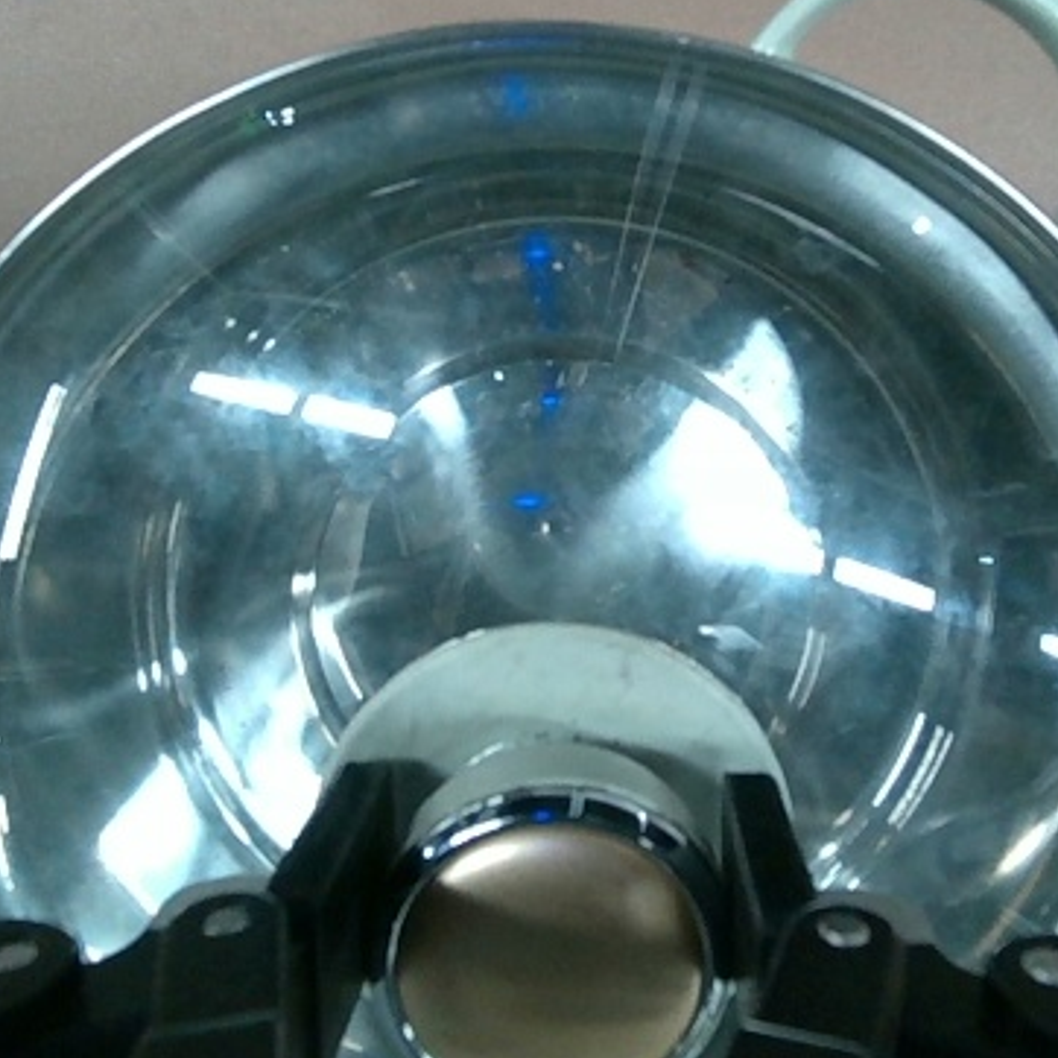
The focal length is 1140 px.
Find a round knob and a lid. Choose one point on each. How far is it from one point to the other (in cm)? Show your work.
Round knob: at (553, 954), depth: about 13.7 cm
Lid: at (562, 428), depth: about 28.7 cm
Difference across the image: about 6.6 cm
Depth difference = 28.7 - 13.7 = 15.0 cm
Straight-line distance = sqrt(difference across the image^2 + depth difference^2) = sqrt(6.6^2 + 15.0^2) = 16.4 cm
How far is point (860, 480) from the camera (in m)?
0.262
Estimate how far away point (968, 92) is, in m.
0.313
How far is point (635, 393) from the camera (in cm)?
28.2
